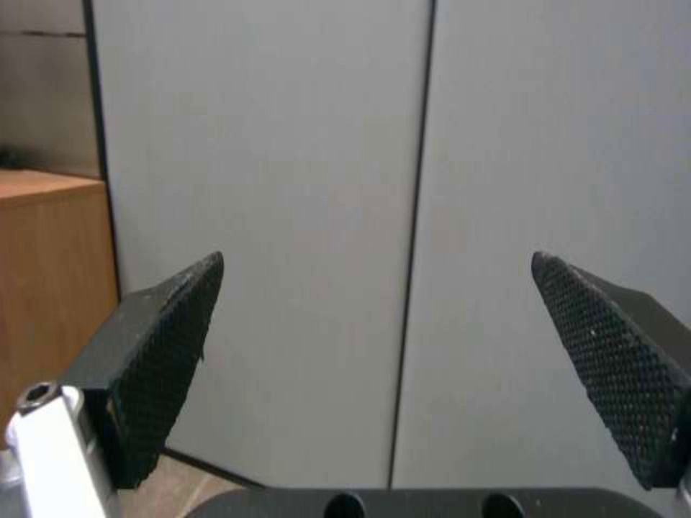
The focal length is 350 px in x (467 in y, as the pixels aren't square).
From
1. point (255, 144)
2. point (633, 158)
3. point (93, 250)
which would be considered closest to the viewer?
point (633, 158)

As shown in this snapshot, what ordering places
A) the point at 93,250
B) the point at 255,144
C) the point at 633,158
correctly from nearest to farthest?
1. the point at 633,158
2. the point at 255,144
3. the point at 93,250

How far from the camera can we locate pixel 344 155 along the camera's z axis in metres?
0.52

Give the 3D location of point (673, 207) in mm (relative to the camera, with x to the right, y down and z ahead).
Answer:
(403, -47, 425)

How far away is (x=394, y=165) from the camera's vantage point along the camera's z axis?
502 millimetres

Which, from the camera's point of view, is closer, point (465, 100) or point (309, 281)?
point (465, 100)

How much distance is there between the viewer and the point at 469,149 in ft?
1.54

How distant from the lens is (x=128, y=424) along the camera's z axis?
74 millimetres

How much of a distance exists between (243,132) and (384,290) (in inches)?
11.40

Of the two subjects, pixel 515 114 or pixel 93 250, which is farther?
pixel 93 250

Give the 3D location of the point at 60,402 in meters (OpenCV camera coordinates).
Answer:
(-0.054, 0.021, 0.066)

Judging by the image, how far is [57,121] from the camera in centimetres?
65.5

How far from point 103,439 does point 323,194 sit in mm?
479

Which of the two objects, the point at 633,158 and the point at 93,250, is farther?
the point at 93,250

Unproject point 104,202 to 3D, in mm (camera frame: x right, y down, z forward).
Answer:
(-453, -78, 653)

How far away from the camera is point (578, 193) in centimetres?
44.9

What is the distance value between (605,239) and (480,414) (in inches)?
10.39

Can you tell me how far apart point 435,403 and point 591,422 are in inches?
8.92

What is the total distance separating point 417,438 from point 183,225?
19.58 inches

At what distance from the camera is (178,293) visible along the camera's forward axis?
9.5 cm

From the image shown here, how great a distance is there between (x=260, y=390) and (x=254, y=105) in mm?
388

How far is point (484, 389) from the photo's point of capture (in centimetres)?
54.7

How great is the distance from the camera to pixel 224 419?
0.71 m
